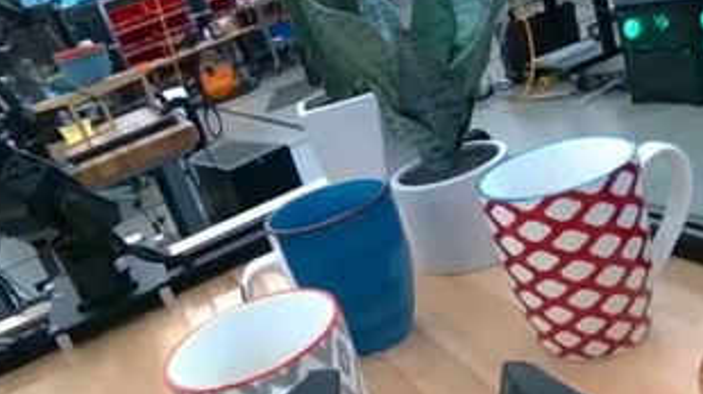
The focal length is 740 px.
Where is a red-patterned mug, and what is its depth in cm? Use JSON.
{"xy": [563, 202], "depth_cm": 35.8}
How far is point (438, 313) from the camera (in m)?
0.518
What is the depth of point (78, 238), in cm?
70.7
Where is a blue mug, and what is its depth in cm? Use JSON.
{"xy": [336, 232], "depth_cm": 45.9}
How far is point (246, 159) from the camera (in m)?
2.683
